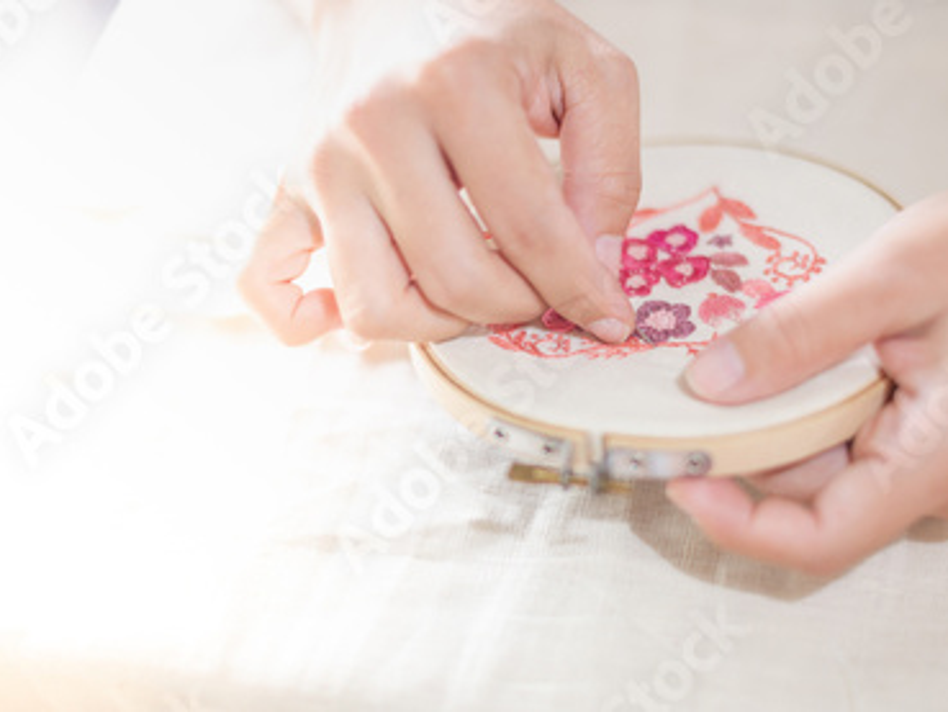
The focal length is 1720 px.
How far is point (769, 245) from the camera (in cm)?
58.6
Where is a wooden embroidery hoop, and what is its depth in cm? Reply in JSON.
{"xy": [643, 448], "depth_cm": 50.1}
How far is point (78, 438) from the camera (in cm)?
60.1
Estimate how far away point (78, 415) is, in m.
0.611
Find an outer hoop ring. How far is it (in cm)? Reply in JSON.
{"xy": [712, 448], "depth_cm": 49.7}
